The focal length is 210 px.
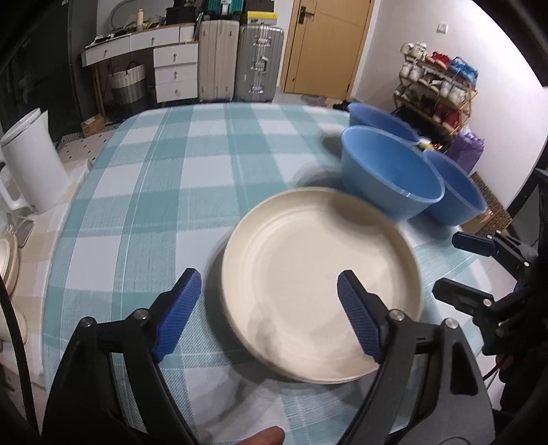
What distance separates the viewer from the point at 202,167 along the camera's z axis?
35.1 cm

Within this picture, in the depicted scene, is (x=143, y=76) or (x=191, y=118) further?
(x=143, y=76)

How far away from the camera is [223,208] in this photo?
29.4 centimetres

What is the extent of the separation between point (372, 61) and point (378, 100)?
0.654 metres

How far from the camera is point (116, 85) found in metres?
1.299

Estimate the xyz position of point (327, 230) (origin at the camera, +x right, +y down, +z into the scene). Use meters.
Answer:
(0.080, 0.023, 0.276)

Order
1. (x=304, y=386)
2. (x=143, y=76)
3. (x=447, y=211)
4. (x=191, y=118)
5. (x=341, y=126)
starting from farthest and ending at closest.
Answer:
(x=143, y=76) → (x=341, y=126) → (x=191, y=118) → (x=447, y=211) → (x=304, y=386)

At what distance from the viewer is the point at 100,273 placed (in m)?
0.194

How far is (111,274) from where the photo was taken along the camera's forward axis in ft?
0.651

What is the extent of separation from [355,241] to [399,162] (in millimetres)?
210

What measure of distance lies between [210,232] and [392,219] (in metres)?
0.261

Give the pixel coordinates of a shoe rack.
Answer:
(435, 96)

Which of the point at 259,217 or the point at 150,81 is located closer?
the point at 259,217

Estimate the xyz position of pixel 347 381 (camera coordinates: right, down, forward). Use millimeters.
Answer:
(68, 144, 127)

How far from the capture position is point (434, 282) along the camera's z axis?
24.5 centimetres

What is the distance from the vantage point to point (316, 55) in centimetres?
207.3

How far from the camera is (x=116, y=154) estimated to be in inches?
13.92

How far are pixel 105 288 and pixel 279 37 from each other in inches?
77.83
